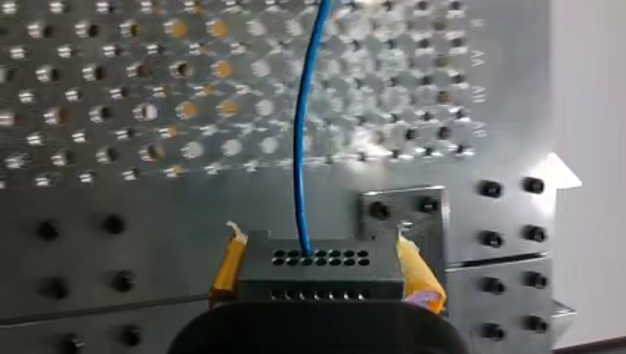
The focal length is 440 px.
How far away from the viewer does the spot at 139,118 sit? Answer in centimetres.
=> about 22.1 centimetres
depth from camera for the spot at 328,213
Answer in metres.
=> about 0.248 metres
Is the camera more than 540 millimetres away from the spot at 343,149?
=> no
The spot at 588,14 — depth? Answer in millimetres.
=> about 303 millimetres
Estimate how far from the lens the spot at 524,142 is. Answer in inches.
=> about 10.6 inches
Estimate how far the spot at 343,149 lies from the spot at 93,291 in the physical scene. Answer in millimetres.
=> about 149 millimetres
